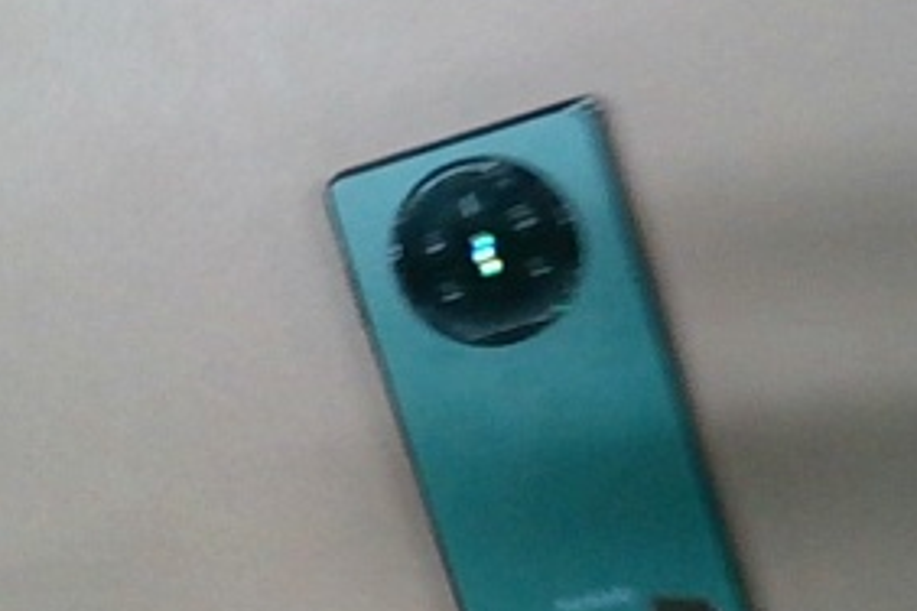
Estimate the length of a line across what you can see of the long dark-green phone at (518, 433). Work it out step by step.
Actual size ≈ 7.1 cm
Opposite edges: (414, 466), (684, 383)
Size in the image = √((684 − 414)² + (466 − 383)²) = 282 px
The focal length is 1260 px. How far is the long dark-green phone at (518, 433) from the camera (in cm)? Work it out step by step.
Depth = focal length × actual size ÷ size in the image = 1260 × 7.1 ÷ 282 = 31.7 cm
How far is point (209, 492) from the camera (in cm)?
33.9
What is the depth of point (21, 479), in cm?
34.9
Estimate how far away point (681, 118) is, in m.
0.307
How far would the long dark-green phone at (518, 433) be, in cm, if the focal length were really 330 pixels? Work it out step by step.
Depth = focal length × actual size ÷ size in the image = 330 × 7.1 ÷ 282 = 8.3 cm
